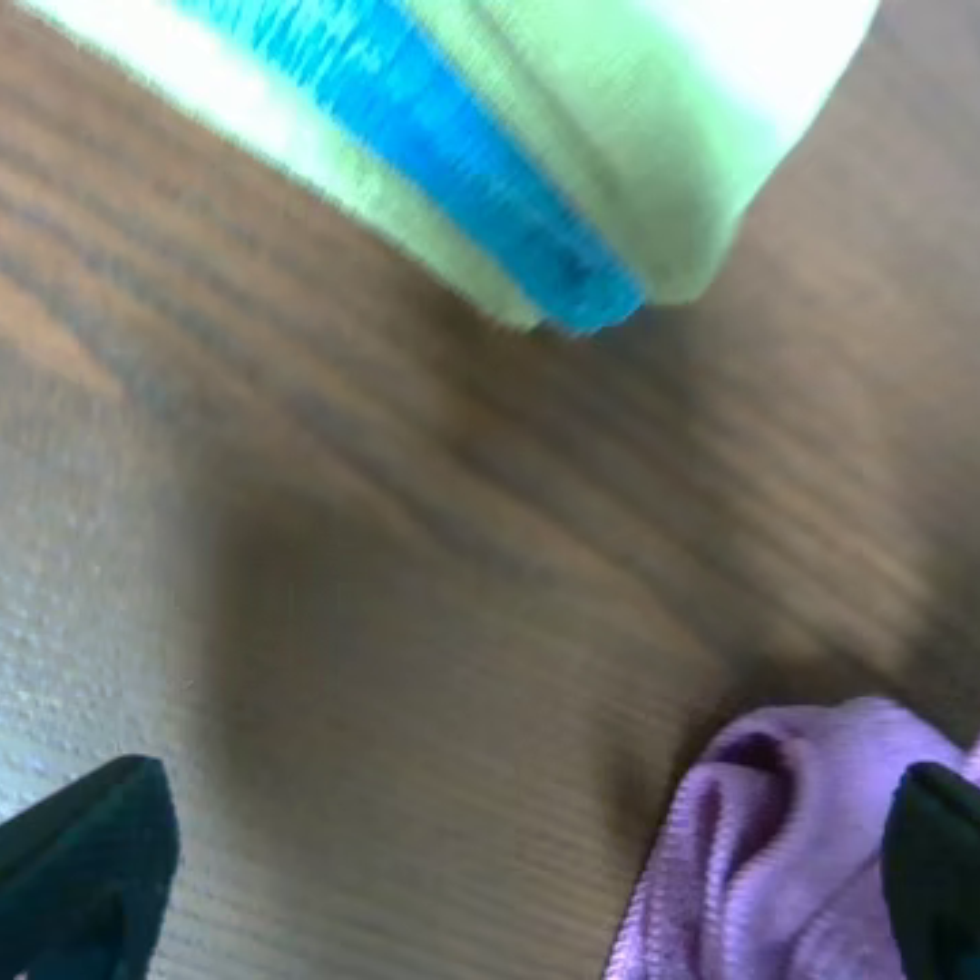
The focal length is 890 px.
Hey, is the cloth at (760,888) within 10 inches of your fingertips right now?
yes

